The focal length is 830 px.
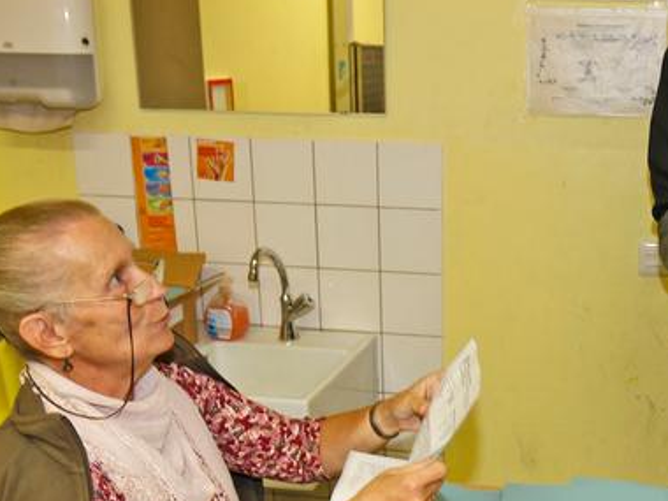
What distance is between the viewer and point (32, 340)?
1292 mm

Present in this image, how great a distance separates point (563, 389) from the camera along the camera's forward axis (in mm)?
2386

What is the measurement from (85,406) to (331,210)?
128 centimetres

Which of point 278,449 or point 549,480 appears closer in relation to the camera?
point 278,449

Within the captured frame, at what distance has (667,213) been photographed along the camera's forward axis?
162cm

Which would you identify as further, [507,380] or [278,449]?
[507,380]

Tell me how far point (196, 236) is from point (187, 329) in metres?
0.28

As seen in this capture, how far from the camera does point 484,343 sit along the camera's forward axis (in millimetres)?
2424

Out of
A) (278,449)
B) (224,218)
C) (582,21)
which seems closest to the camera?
(278,449)

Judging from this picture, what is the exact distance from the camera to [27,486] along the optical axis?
116 centimetres

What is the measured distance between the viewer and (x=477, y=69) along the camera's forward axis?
88.9 inches

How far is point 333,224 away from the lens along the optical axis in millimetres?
2481

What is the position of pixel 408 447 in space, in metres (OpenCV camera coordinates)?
(0.21, 0.56, 2.35)

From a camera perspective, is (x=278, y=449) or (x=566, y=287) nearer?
(x=278, y=449)

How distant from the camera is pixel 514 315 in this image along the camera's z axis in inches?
93.7

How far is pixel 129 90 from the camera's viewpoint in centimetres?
258

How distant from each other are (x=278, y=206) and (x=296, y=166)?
0.44ft

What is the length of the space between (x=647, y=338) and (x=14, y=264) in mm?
1673

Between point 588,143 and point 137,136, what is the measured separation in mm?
1311

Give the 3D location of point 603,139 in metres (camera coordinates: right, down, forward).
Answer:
(0.73, -0.30, 2.19)

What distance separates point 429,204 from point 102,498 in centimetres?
141

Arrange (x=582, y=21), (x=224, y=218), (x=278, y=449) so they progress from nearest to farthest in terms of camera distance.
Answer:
1. (x=278, y=449)
2. (x=582, y=21)
3. (x=224, y=218)

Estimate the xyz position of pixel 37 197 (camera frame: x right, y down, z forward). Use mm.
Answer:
(-875, -158, 2738)
